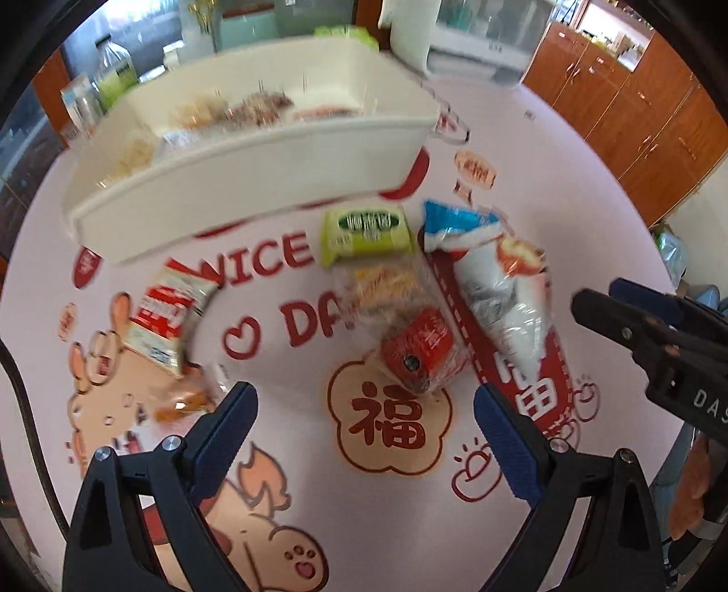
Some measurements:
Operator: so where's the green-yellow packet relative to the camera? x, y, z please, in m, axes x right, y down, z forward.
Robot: (-0.005, -0.056, 0.196)
